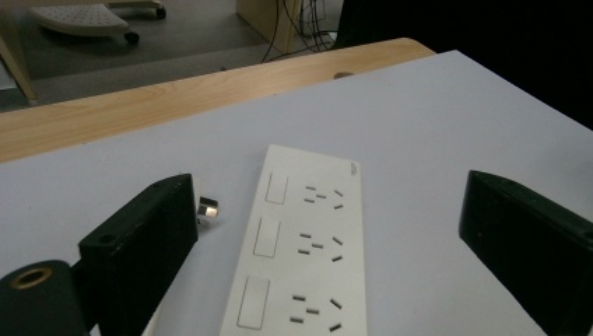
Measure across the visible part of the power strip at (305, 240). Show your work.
Physical span ~ 8.5 cm
Opposite edges: (244, 240), (362, 240)
Apparent span = 362 - 244 = 118 px
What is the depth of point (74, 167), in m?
0.250
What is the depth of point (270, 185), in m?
0.240
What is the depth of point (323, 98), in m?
0.379
